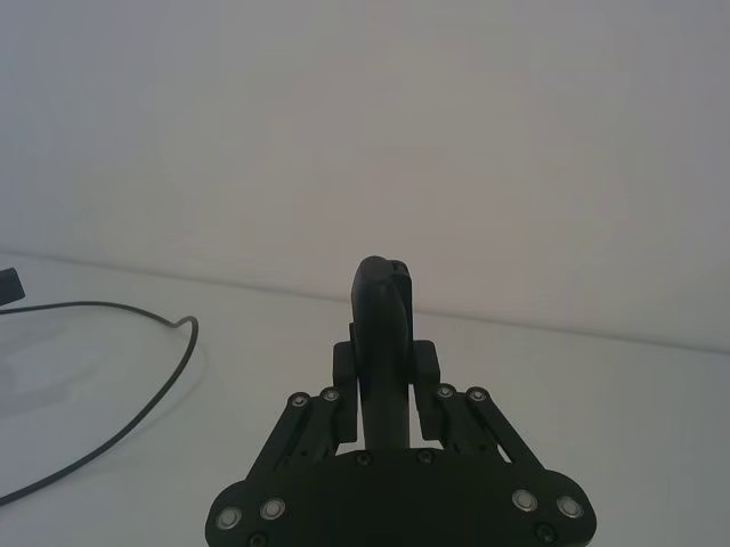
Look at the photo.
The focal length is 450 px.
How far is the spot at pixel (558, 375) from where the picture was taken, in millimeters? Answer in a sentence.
The range from the camera to the spot at pixel (558, 375) is 396 millimetres.
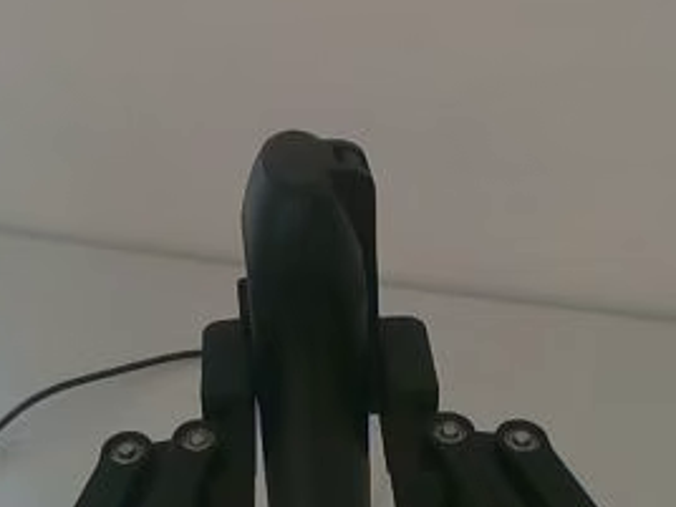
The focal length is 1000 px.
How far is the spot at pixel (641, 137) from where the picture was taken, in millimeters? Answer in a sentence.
The range from the camera to the spot at pixel (641, 137) is 498 millimetres.
